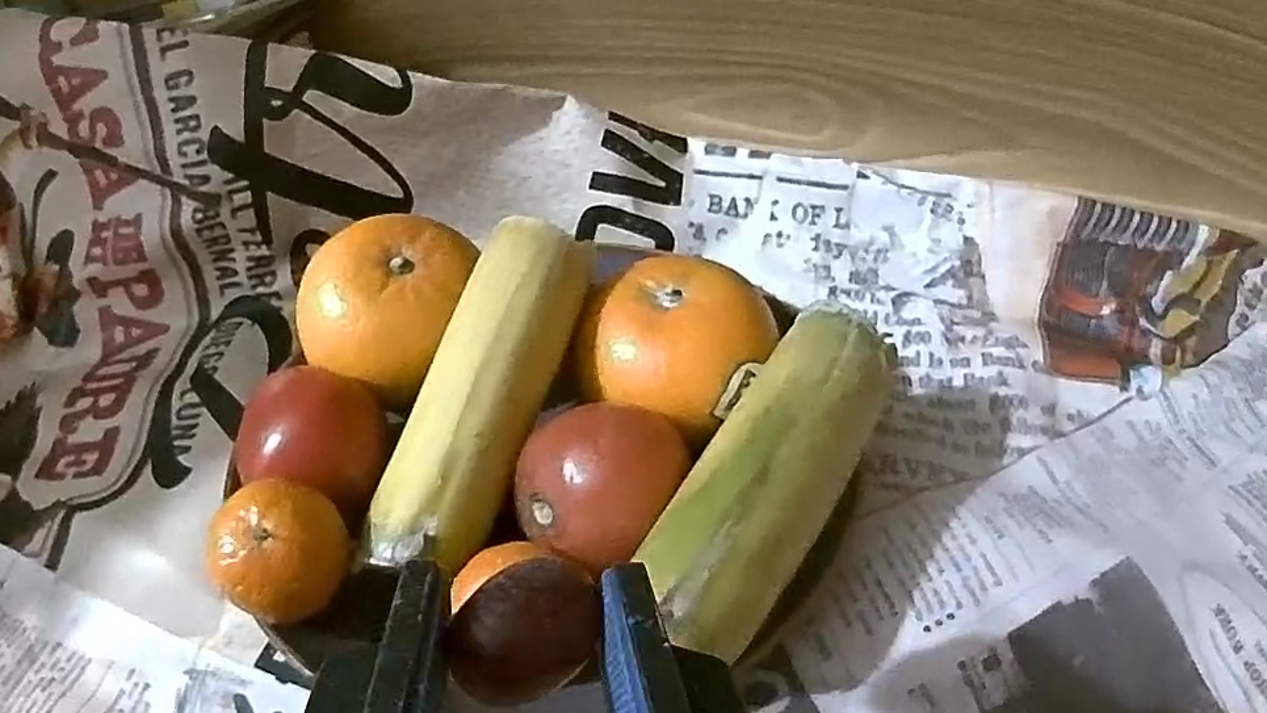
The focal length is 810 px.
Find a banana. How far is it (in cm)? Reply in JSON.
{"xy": [506, 338], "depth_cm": 21.8}
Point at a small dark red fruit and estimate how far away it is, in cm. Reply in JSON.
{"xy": [309, 427], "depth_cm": 22.0}
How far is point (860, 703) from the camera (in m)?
0.181
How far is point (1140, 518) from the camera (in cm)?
19.7
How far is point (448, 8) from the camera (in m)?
0.337
